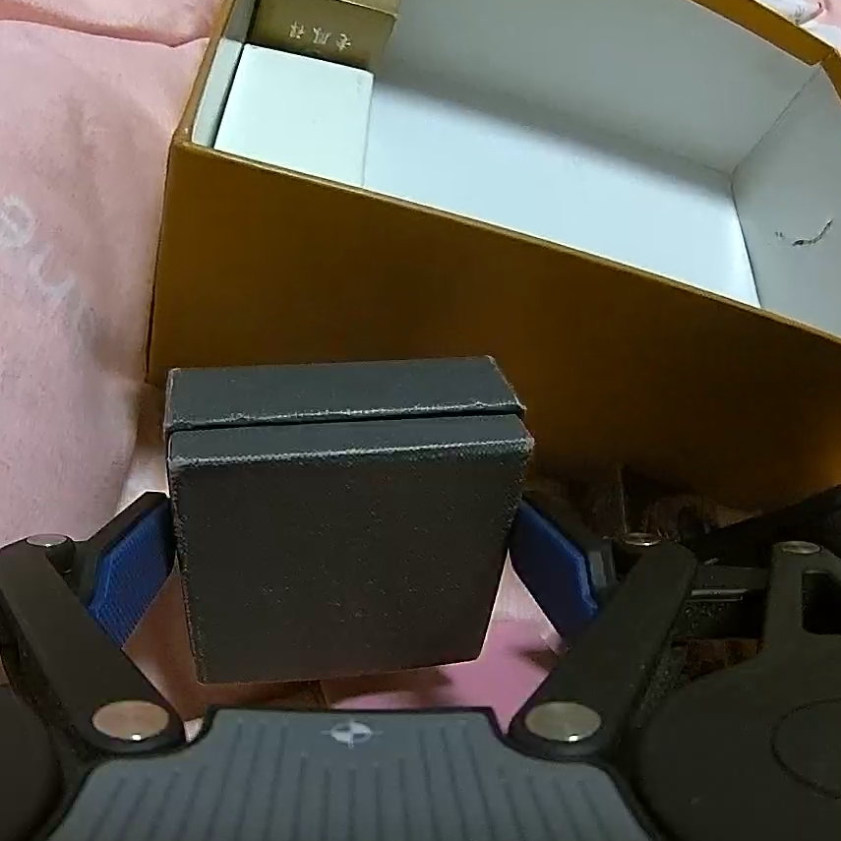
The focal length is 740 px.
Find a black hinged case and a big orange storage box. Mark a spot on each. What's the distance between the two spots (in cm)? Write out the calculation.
Black hinged case: pixel (342, 521), depth ≈ 13.2 cm
Big orange storage box: pixel (544, 305), depth ≈ 18.0 cm
Difference across the image ≈ 6.5 cm
Depth difference = 18.0 - 13.2 = 4.8 cm
Distance = √(difference across the image² + depth difference²) = √(6.5² + 4.8²) = 8.1 cm
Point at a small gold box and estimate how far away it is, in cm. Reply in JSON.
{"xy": [330, 7], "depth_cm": 29.3}
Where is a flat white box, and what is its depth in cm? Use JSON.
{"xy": [293, 108], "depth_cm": 29.2}
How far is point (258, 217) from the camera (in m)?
0.164
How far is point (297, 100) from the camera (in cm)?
29.5
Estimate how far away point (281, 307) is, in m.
0.192
